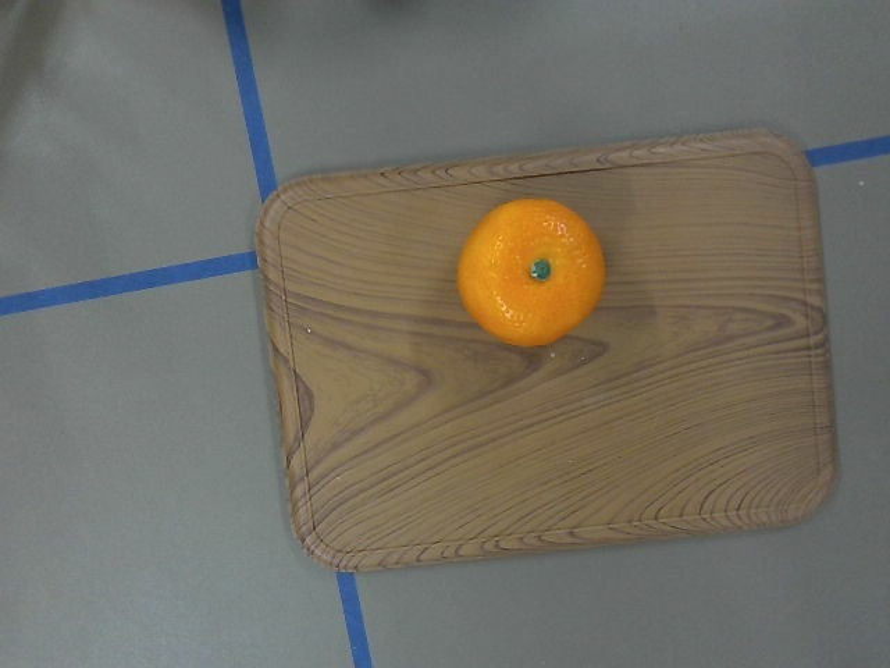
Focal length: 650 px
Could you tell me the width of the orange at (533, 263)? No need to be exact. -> 7 cm
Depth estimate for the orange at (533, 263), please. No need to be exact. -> 29 cm
